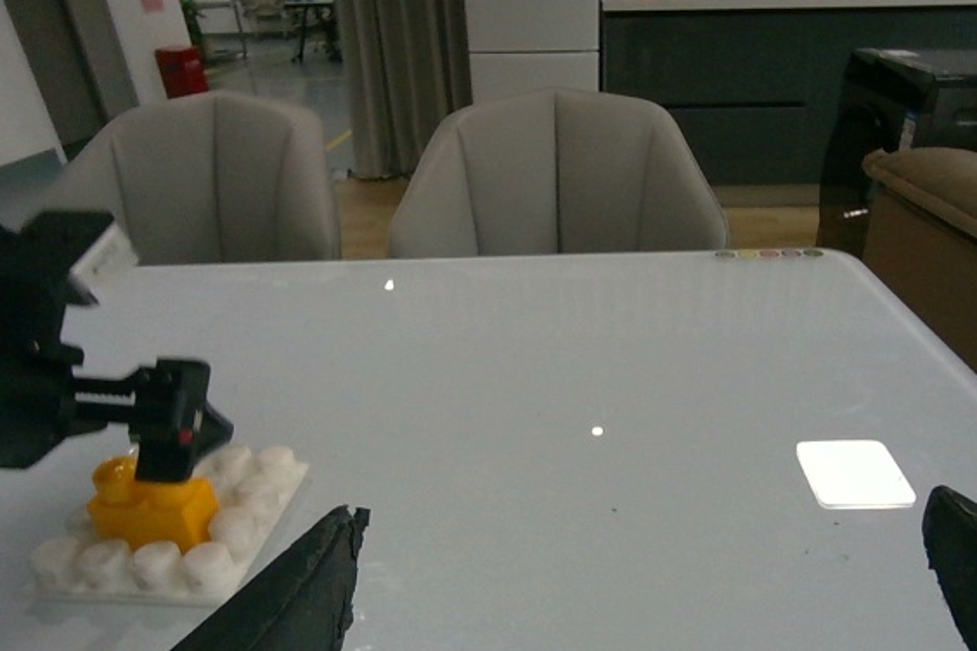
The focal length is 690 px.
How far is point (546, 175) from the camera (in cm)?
102.4
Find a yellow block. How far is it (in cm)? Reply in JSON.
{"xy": [132, 509], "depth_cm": 41.0}
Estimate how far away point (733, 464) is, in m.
0.525
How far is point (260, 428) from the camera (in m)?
0.572
